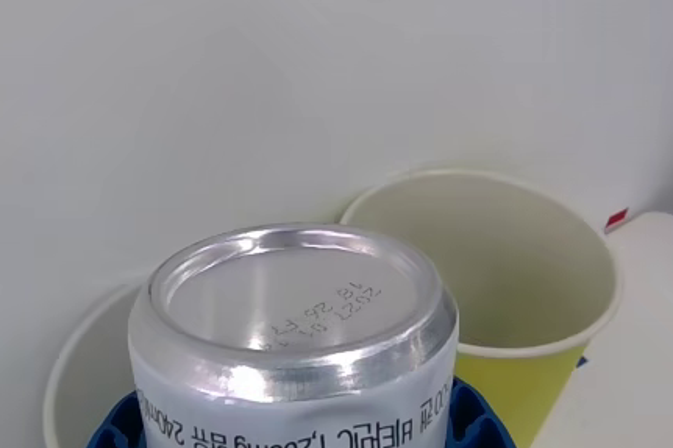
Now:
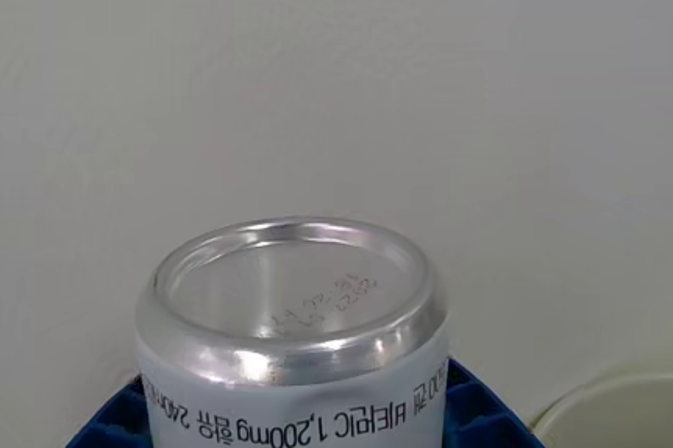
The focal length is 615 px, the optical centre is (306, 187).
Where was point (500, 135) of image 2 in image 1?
[339, 1]
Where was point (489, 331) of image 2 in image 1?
[332, 126]
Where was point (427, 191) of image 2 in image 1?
[291, 31]
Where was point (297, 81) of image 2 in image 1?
out of view
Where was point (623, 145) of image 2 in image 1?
[423, 16]
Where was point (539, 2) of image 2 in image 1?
out of view
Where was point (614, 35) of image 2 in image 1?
out of view
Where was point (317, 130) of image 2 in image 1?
out of view
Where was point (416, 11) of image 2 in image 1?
out of view
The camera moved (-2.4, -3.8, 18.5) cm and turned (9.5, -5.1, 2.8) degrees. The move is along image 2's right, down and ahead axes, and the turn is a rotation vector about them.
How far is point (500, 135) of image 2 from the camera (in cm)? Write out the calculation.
Match in image 1: (339, 1)
Lens distortion: small
Corrected for the turn = (339, 1) rotated by (-9.5, 5.1, -2.8) degrees = (386, 104)
Shift in x = 386 - 500 = -114 px
Pixels from centre = 386 - 306 = 80 px
Depth = (focal length * move right - pixels from centre * move ahead) / shift = (615 * (-2.4) - 80 * 18.5) / (-114) = (-1476 - 1480) / (-114) = -2956 / (-114) = 25.9 cm
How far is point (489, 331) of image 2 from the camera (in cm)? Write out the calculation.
Match in image 1: (332, 126)
Lens distortion: small
Corrected for the turn = (332, 126) rotated by (-9.5, 5.1, -2.8) degrees = (387, 226)
Shift in y = 226 - 331 = -105 px
Pixels from centre = 226 - 187 = 39 px
Depth = (focal length * move down - pixels from centre * move ahead) / shift = (615 * (-3.8) - 39 * 18.5) / (-105) = (-2337 - 721.5) / (-105) = -3058.5 / (-105) = 29.1 cm
